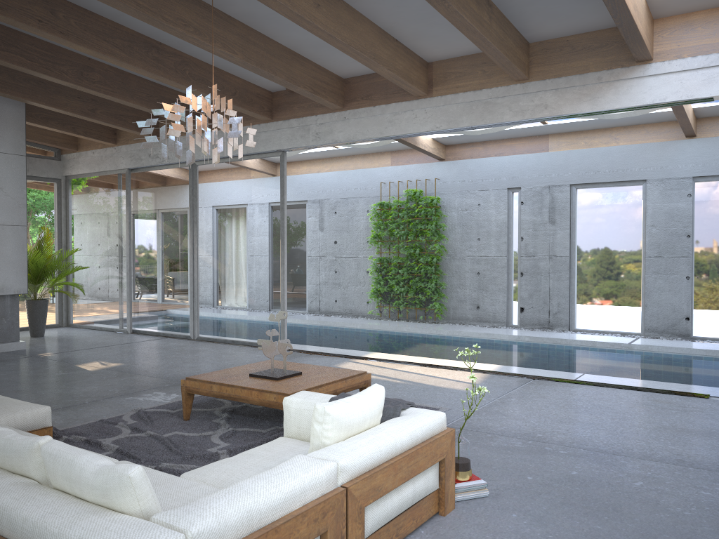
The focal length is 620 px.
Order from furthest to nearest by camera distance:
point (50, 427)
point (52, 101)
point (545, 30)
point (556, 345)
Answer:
point (556, 345) → point (52, 101) → point (545, 30) → point (50, 427)

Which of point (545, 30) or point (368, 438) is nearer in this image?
point (368, 438)

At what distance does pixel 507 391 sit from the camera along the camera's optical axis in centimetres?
600

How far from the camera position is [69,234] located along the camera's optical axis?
1127cm

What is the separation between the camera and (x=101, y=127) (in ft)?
33.1

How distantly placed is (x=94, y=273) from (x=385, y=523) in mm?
9495

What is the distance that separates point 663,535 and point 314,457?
1.73 m

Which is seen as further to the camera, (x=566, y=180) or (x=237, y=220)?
(x=566, y=180)

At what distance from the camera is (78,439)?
4.38 meters

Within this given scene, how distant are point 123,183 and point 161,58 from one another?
399 cm

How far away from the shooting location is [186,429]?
4631 millimetres

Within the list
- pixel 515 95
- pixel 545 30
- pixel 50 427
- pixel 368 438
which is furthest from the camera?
pixel 515 95

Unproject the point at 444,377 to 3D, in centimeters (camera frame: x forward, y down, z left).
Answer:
(668, 116, -92)

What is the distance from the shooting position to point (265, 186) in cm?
875

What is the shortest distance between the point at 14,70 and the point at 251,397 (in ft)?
19.7

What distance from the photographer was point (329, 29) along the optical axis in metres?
5.54

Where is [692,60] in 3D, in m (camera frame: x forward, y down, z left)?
(5.64, -1.89, -3.02)

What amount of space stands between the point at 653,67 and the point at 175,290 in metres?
7.27

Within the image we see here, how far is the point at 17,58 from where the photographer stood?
6.73 meters

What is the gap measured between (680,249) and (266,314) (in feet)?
20.9

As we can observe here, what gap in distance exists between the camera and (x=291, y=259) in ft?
45.8

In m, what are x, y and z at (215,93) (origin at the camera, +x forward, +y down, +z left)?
(4.15, -1.17, 0.96)

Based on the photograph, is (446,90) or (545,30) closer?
(545,30)
